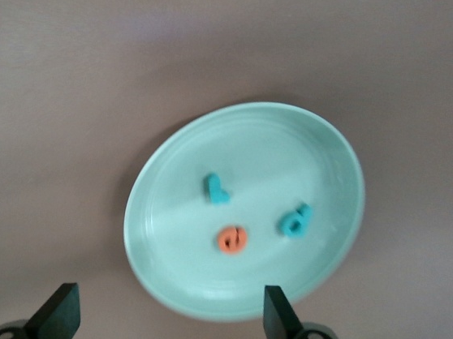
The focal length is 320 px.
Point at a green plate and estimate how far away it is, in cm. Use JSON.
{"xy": [177, 217], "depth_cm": 26.6}
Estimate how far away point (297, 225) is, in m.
0.287
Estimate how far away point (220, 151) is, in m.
0.249
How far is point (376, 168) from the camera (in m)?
0.285
